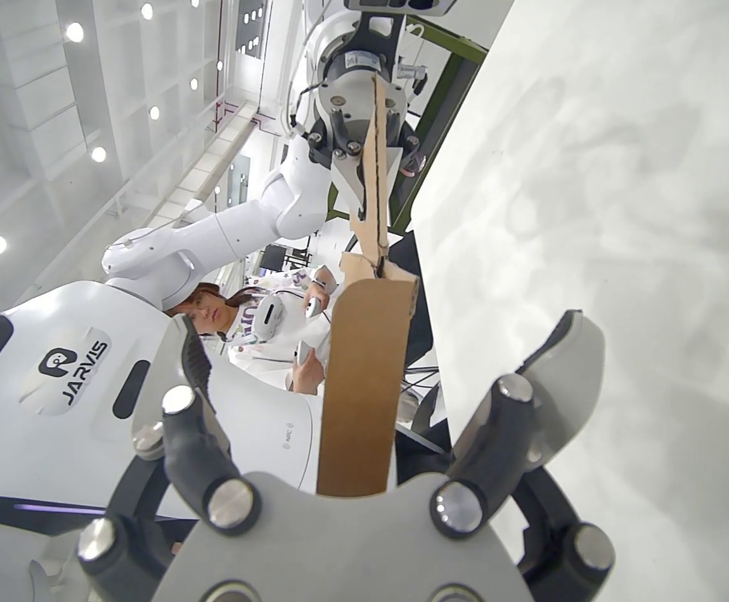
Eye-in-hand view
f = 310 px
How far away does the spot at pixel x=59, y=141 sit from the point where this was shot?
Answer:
346.5 centimetres, roughly.
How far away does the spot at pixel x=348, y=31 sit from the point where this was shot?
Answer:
23.0 centimetres, roughly.
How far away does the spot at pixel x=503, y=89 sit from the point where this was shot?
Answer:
41.5 centimetres, roughly.
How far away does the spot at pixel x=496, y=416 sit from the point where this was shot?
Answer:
7.3 centimetres, roughly.
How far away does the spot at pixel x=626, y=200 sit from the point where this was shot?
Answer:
23.2 centimetres, roughly.
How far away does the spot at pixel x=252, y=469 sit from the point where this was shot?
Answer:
40.8 centimetres, roughly.
